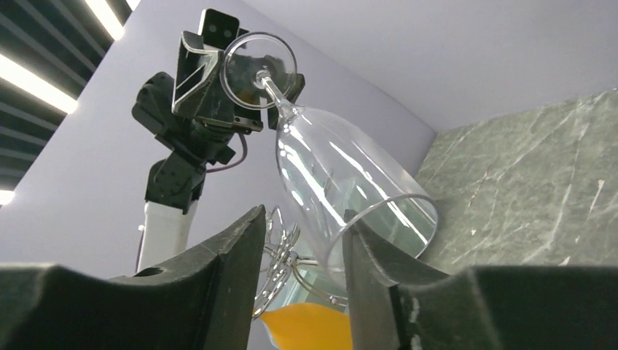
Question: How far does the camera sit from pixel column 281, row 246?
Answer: 35.6cm.

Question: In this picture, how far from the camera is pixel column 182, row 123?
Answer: 40.7cm.

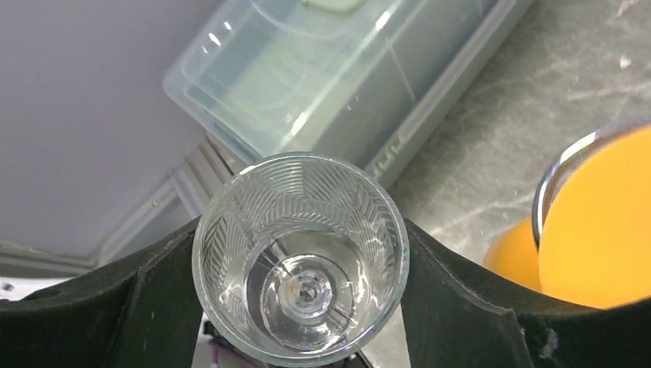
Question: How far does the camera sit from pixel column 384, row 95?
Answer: 34.0cm.

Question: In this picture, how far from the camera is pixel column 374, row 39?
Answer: 30.6cm.

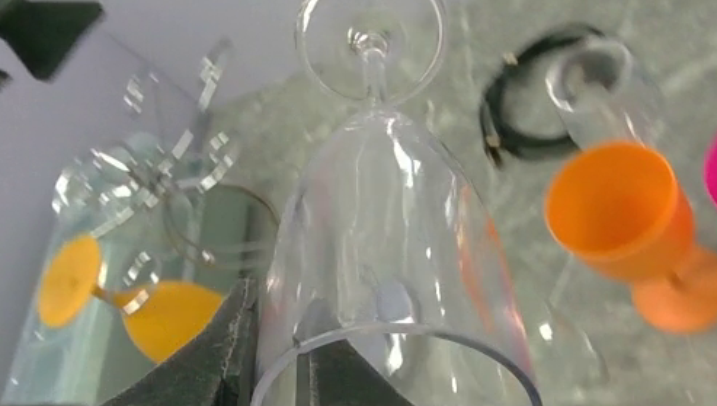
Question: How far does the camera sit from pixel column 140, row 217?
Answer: 49.8cm.

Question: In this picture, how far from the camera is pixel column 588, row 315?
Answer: 56.7cm.

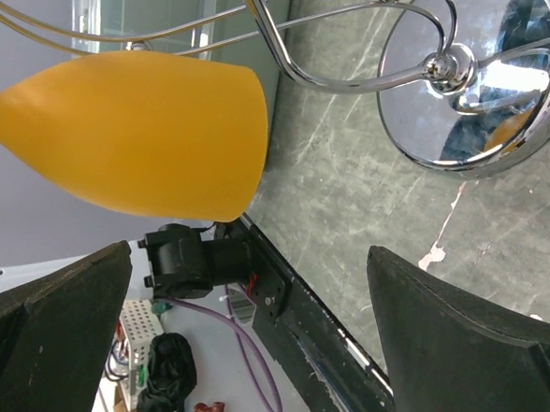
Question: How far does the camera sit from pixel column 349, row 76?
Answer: 39.7cm.

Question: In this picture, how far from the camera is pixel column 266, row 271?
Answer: 52.6cm.

